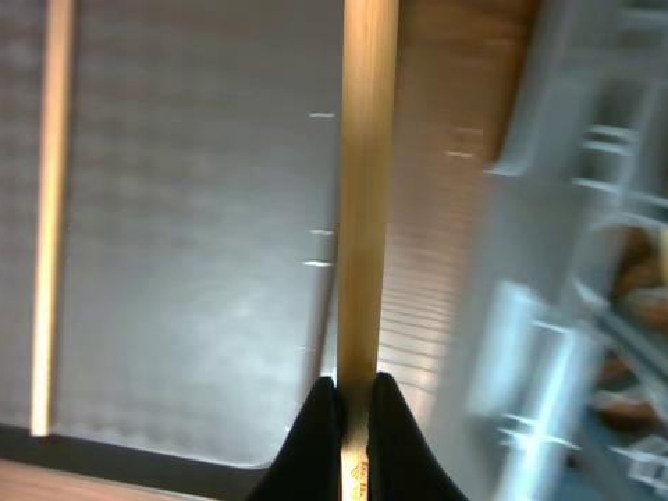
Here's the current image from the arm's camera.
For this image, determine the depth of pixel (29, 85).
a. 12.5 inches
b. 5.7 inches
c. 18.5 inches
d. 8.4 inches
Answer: d
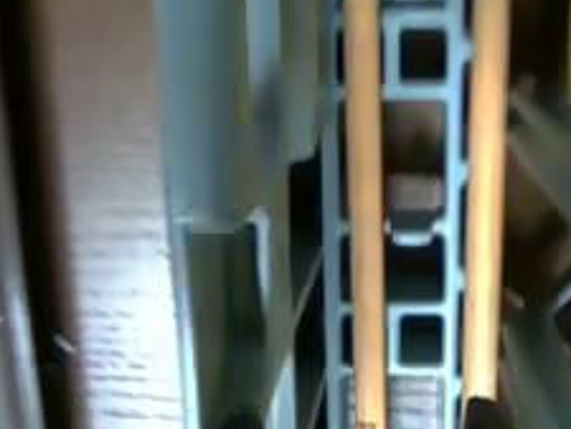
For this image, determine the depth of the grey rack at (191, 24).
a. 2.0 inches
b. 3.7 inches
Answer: b
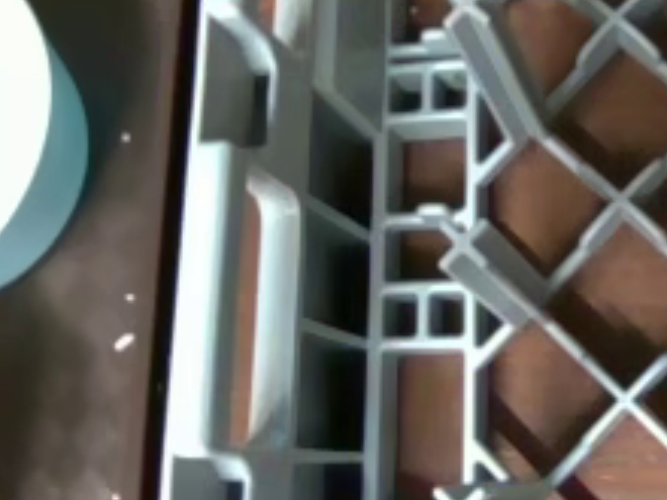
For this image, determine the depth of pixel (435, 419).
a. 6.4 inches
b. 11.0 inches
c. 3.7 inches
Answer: b
